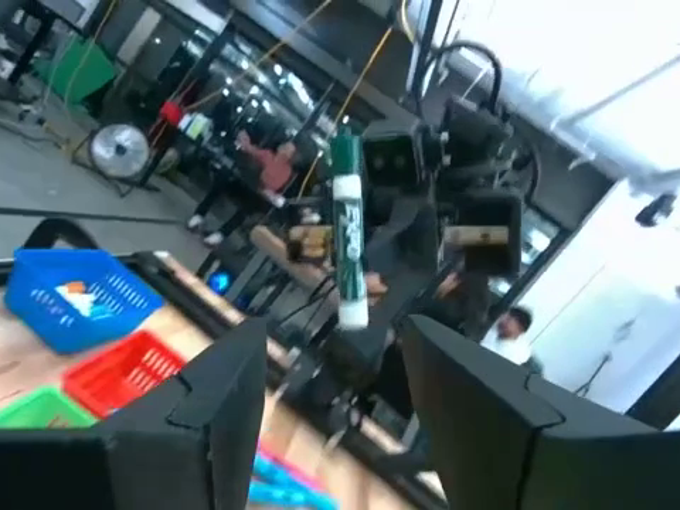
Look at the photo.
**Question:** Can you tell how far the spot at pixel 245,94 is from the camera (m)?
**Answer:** 4.439

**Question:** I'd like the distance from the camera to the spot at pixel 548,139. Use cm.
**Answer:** 421.3

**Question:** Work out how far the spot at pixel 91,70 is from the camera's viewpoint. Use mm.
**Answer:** 4473

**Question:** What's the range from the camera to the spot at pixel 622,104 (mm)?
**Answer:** 3589

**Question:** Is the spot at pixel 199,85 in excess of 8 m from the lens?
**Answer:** Nope.

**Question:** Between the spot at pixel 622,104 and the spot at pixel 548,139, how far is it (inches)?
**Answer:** 26.9

